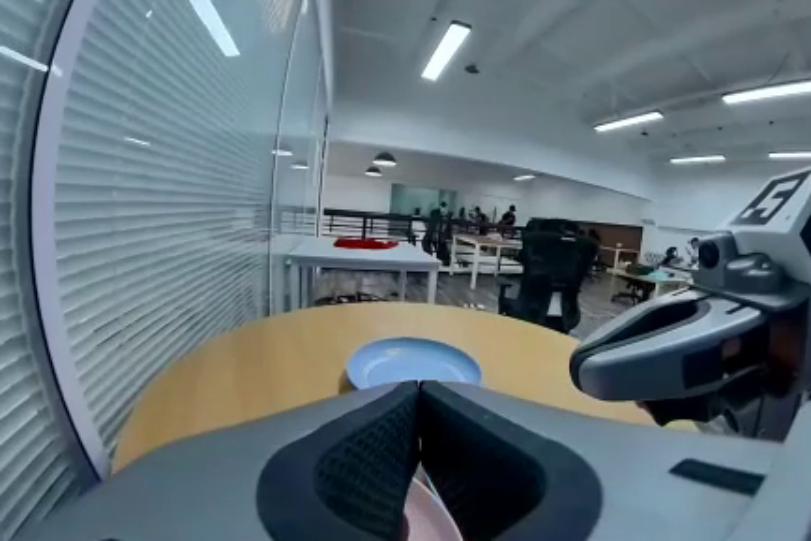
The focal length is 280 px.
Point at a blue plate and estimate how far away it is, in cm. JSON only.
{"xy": [412, 365], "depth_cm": 54.2}
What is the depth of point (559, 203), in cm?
614.7
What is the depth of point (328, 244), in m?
2.22
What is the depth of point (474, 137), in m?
4.88
